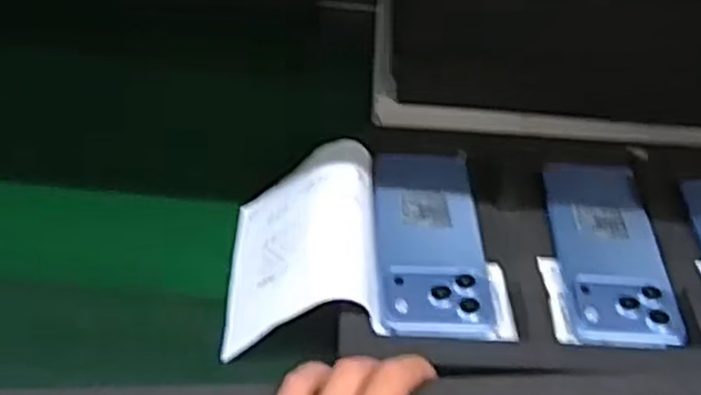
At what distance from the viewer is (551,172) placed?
573mm

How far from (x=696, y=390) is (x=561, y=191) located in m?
0.18

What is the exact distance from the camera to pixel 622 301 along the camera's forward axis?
1.631 ft

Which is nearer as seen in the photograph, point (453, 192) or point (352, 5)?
point (453, 192)

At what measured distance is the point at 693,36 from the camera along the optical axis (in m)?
0.69

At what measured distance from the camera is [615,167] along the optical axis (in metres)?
0.58

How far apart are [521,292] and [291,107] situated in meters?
0.38

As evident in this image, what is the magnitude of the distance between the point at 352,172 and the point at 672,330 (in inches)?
9.28

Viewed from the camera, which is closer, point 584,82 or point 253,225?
point 253,225

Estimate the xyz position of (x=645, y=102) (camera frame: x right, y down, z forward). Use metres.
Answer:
(0.284, -0.092, 0.716)

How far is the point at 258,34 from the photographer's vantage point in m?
0.78

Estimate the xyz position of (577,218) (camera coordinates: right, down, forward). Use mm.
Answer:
(168, 16, 550)

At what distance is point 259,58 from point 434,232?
0.35 meters

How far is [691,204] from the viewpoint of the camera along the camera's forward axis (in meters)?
0.57

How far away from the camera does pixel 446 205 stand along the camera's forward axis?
54.1 centimetres

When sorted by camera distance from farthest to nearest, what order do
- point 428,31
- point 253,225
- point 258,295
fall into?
point 428,31, point 253,225, point 258,295

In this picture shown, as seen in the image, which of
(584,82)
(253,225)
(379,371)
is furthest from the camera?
(584,82)

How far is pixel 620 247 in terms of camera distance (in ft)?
1.75

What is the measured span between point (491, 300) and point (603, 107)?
0.31 m

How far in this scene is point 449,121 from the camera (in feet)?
2.07

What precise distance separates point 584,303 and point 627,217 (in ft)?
0.30

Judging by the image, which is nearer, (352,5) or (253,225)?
(253,225)

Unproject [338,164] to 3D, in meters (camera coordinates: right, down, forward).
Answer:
(-0.008, -0.024, 0.526)
